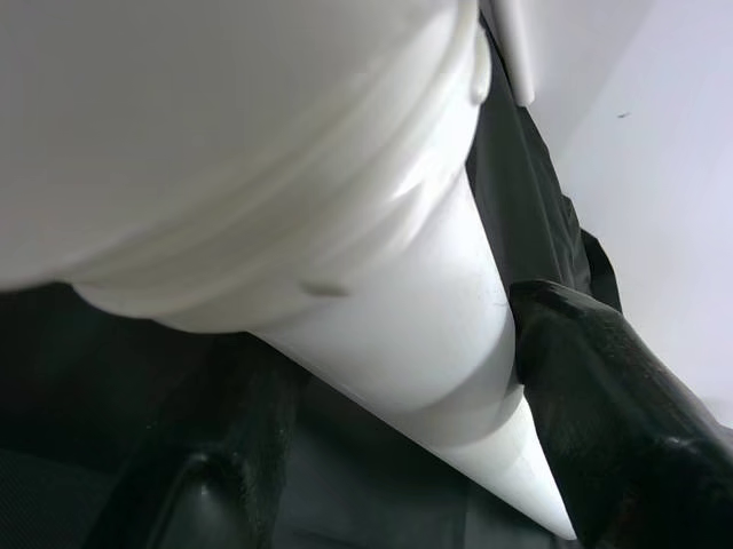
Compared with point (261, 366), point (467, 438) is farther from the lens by 2.5 centimeters.
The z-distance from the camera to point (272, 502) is 7.1 centimeters.
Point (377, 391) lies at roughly 7.5 centimeters from the camera.
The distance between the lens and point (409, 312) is 6.2 centimeters.
